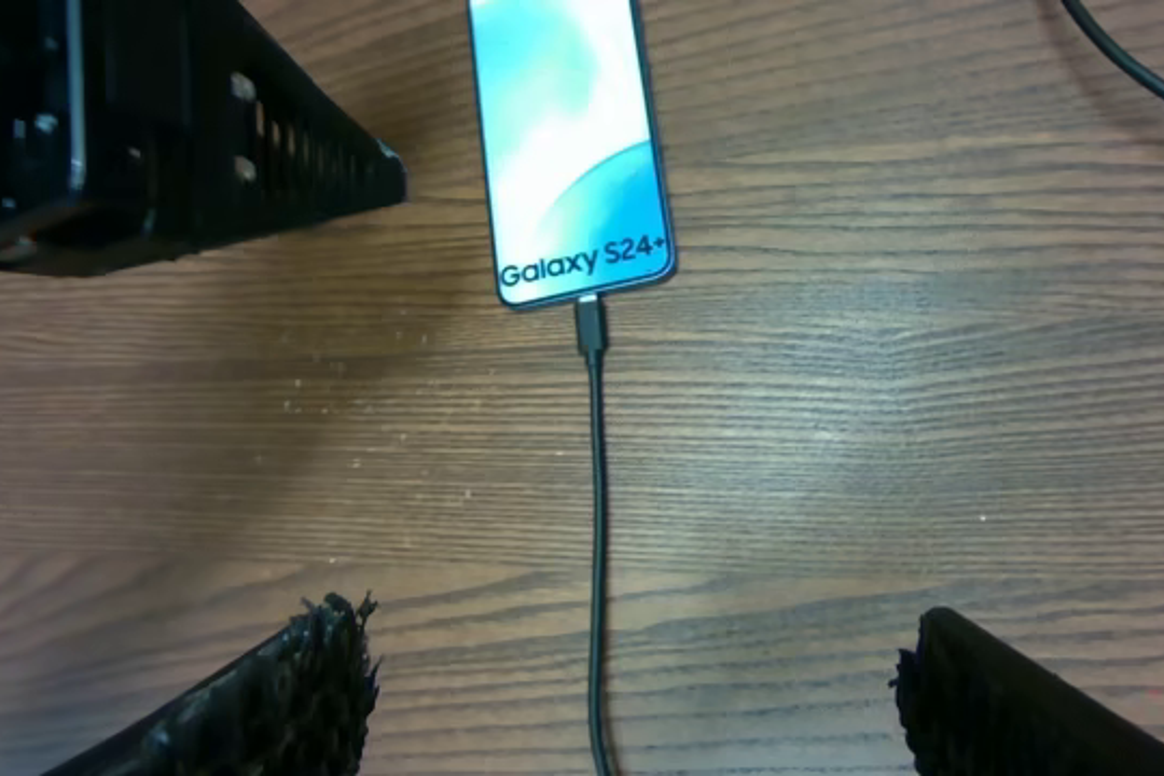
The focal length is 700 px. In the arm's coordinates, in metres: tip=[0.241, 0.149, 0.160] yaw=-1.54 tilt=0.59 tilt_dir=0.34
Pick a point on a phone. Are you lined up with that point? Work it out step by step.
Phone: pixel (567, 130)
Spot straight below the gripper: (744, 536)
Error right in the image ≈ -0.071 m
Error up in the image ≈ 0.166 m
Image right, in the arm's axes = (cos(yaw), sin(yaw)) = (cos(-1.54), sin(-1.54)) = (0.031, -1.000)
Image up, in the arm's axes = (-sin(yaw), cos(yaw)) = (1.000, 0.031)
Move = error right * image right + error up * image up = -0.071 * (0.031, -1.000) + 0.166 * (1.000, 0.031) = (0.164, 0.076) m
Target = tip + move = (0.241, 0.149) + (0.164, 0.076) = (0.405, 0.225) m
Distance to move = sqrt(0.164^2 + 0.076^2) = 0.181 m
Lined up (within 0.02 m)? 0.181 >= 0.02, so no
